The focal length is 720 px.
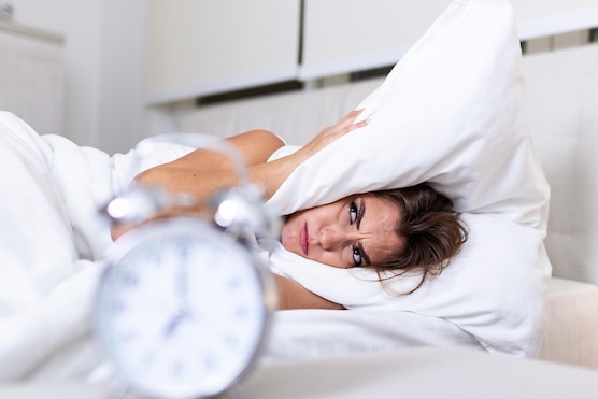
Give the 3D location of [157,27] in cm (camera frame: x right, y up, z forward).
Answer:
(-71, 87, 364)

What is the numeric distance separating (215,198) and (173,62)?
3026 millimetres

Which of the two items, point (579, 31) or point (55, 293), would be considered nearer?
point (55, 293)

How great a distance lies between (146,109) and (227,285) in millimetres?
3271

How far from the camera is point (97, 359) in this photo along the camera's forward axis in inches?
32.2

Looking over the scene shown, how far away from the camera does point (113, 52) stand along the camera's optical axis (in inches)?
145

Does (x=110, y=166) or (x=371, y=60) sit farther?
(x=371, y=60)

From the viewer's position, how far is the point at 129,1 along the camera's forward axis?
3.72m

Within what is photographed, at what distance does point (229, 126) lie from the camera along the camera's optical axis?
9.38 feet

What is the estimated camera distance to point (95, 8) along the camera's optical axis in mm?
3676

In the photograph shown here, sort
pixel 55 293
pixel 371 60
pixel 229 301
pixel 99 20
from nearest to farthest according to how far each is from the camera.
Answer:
pixel 229 301 → pixel 55 293 → pixel 371 60 → pixel 99 20

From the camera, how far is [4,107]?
2941mm

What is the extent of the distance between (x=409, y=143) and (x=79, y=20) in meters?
2.75

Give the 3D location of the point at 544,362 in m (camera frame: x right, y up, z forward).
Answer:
(0.26, -0.17, 0.76)

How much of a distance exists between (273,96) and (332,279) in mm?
1811

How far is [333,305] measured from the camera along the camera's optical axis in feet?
4.48

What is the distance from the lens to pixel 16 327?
723 mm

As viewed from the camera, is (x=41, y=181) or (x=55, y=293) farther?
(x=41, y=181)

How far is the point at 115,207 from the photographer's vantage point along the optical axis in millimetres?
582

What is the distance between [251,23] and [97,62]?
3.32 ft

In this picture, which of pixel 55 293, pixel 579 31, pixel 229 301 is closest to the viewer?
pixel 229 301

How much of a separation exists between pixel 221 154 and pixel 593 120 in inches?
35.5

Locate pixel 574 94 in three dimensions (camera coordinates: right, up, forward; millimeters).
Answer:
(683, 261, 1796)
